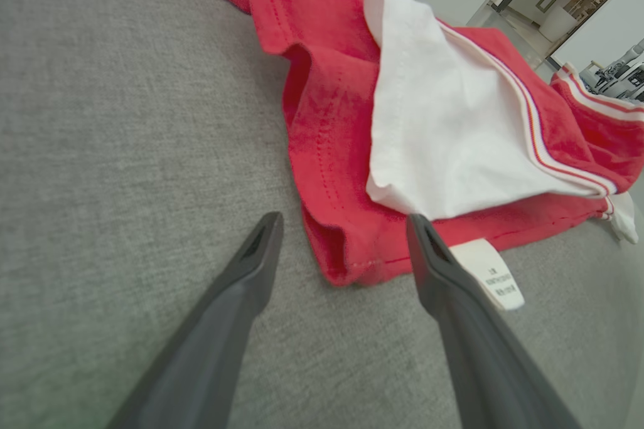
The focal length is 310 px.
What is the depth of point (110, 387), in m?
0.062
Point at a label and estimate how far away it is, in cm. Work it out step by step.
Pixel: (488, 273)
Opposite edges: (466, 243), (519, 307)
Apparent span = √((519 − 466)² + (307 − 243)²) = 83 px
Real span ≈ 3.3 cm
Depth = focal length × real span / apparent span = 310 × 3.3 / 83 = 12.3 cm
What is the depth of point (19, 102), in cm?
7.9
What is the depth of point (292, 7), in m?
0.123
